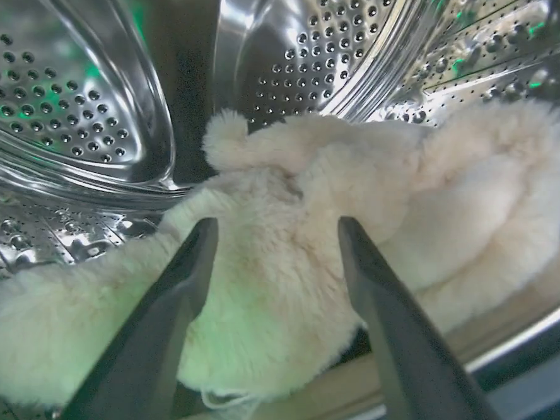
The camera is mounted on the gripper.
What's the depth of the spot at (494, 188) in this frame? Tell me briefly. Looking through the camera, the spot at (494, 188) is about 12.4 centimeters away.
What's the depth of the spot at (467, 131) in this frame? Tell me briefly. Looking through the camera, the spot at (467, 131) is about 13.7 centimeters away.
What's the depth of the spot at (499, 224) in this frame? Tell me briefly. Looking through the camera, the spot at (499, 224) is about 12.3 centimeters away.
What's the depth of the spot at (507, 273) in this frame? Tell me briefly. Looking through the camera, the spot at (507, 273) is about 11.8 centimeters away.
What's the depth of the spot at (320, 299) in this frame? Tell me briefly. Looking through the camera, the spot at (320, 299) is about 12.7 centimeters away.
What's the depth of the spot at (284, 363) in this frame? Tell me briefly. Looking through the camera, the spot at (284, 363) is about 12.4 centimeters away.
